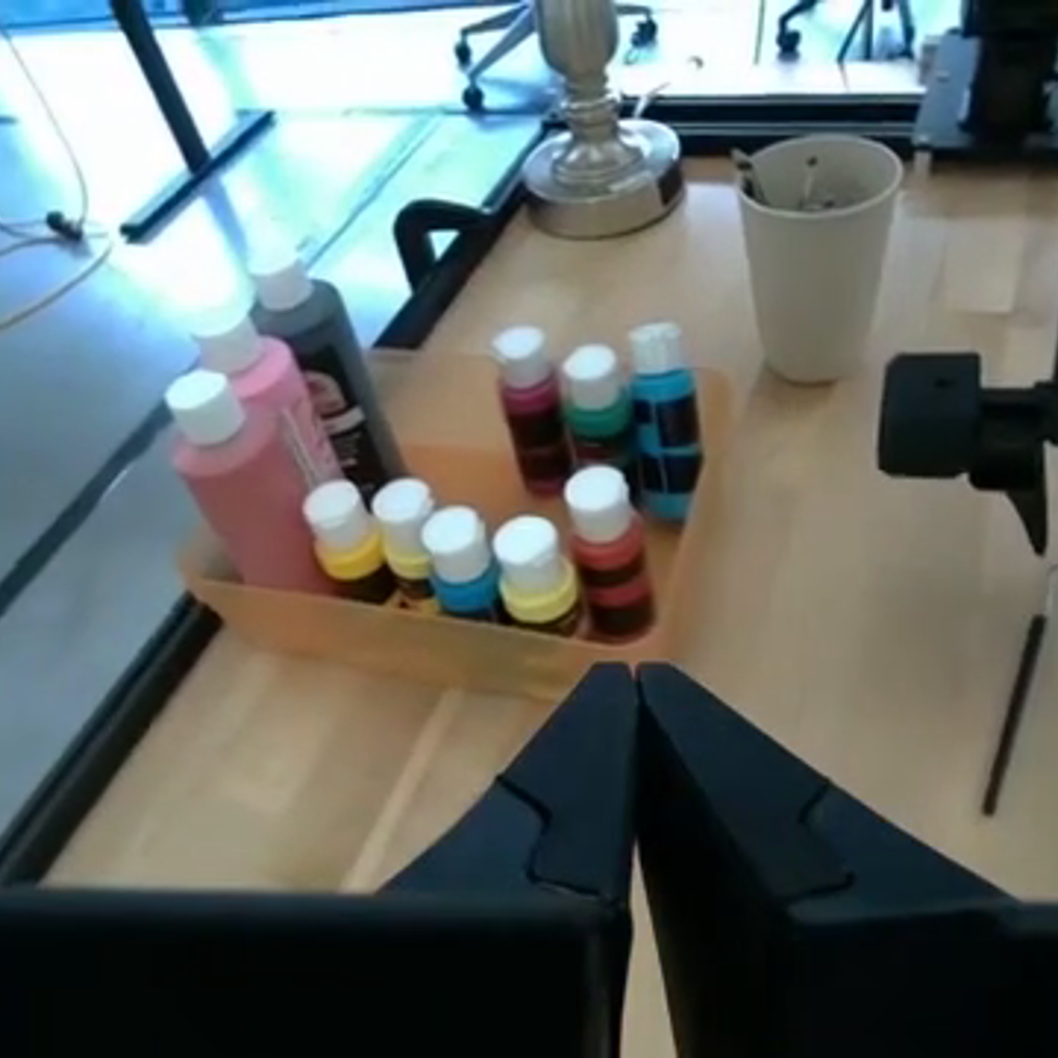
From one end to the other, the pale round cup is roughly 5.5in.
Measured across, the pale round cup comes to 2.8in.
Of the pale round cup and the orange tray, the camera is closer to the orange tray.
